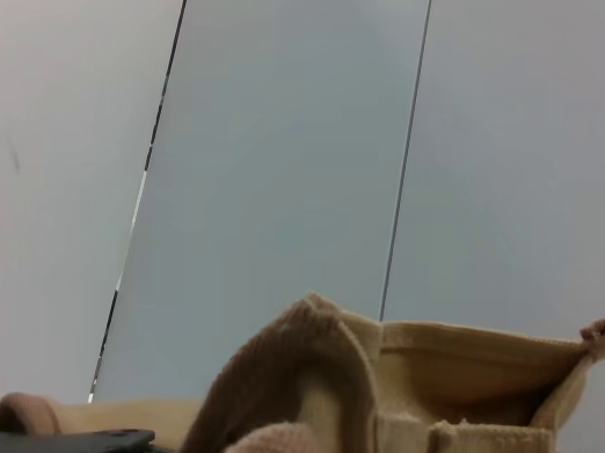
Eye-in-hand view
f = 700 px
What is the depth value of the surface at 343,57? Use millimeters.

Roughly 767 millimeters.

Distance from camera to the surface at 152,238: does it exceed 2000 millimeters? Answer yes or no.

No.

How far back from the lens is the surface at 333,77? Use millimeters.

Roughly 769 millimeters.

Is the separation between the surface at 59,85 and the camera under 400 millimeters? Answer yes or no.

No.

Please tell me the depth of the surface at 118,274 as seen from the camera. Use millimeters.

Roughly 902 millimeters.

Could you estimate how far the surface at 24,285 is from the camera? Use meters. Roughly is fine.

Roughly 0.81 meters.

